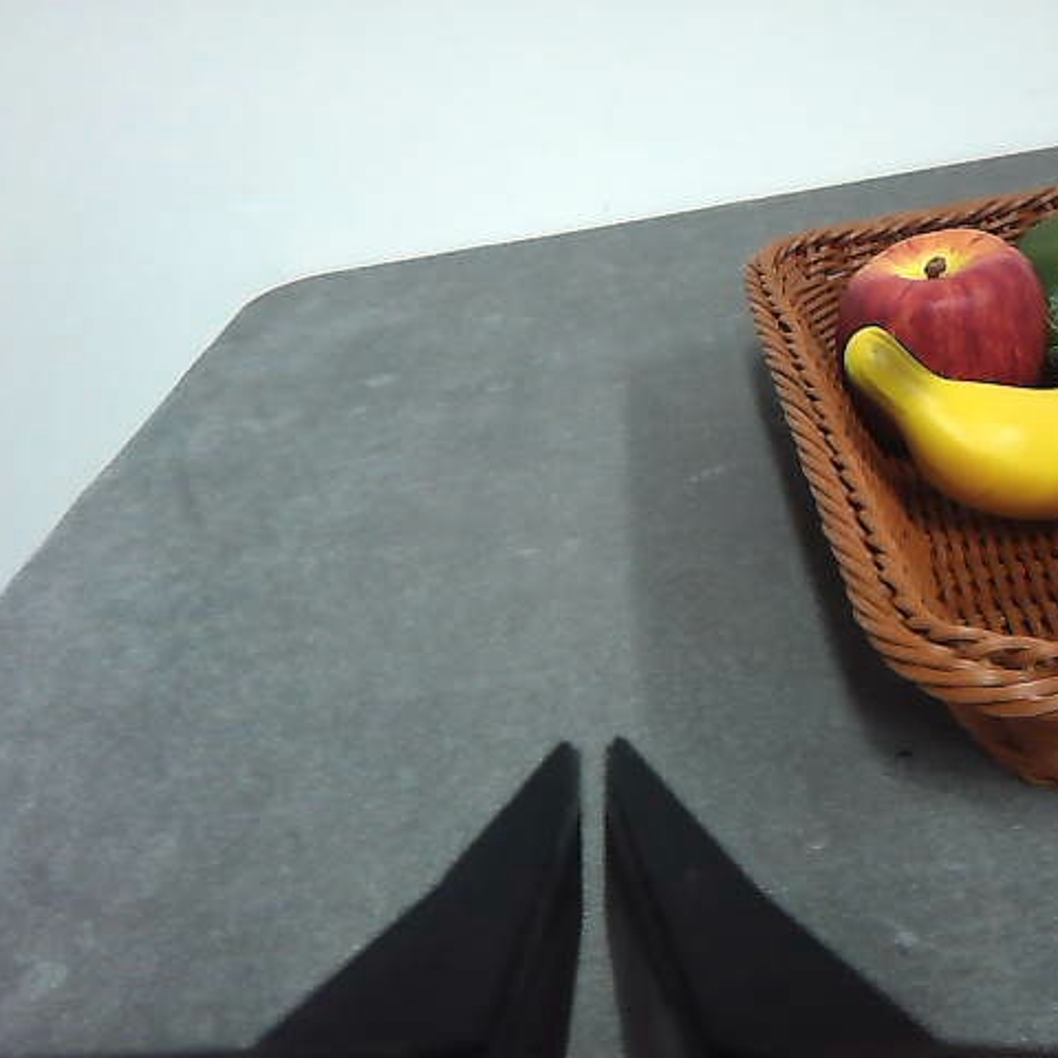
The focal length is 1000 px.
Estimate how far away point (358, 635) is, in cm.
35.2
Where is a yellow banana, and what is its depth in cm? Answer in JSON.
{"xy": [1010, 450], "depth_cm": 28.8}
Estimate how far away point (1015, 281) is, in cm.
32.8
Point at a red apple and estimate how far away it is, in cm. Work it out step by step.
Position in the image: (962, 298)
Endpoints: (844, 290), (1045, 312)
Size in the image = sqrt((1045 - 844)^2 + (312 - 290)^2) = 202 px
True size ≈ 6.6 cm
Depth = focal length * true size / size in the image = 1000 * 6.6 / 202 = 32.7 cm
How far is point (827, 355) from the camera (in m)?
0.371
